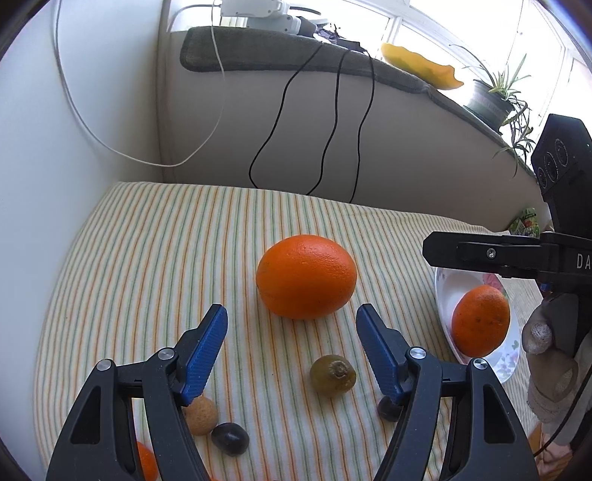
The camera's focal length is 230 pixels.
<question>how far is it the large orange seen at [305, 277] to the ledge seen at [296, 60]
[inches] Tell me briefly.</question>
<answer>Straight line: 12.9 inches.</answer>
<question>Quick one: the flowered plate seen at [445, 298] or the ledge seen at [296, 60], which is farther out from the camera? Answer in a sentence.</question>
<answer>The ledge is more distant.</answer>
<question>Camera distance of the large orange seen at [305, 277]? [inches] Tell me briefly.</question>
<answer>5.9 inches.</answer>
